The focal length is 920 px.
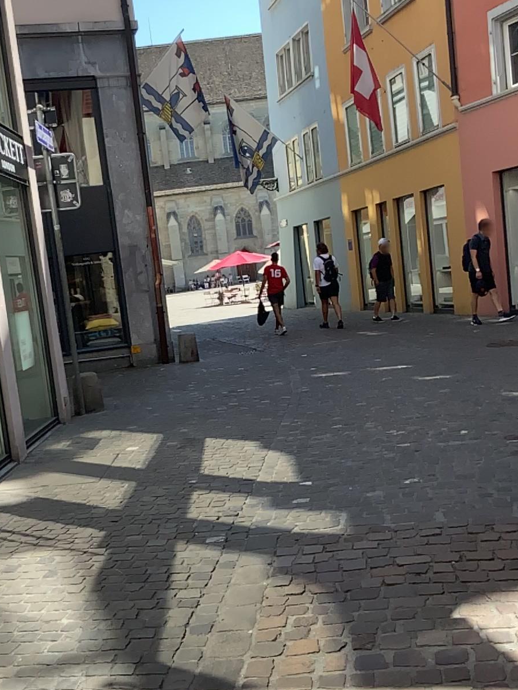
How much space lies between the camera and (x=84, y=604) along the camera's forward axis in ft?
12.3

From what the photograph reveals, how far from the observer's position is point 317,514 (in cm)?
470

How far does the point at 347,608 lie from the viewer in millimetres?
3385

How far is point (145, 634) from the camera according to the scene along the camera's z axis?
3.38 meters

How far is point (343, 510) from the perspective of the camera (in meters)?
4.72

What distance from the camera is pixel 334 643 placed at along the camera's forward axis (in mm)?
3095

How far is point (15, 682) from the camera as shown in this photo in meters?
3.05

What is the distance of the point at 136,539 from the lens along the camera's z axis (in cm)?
459
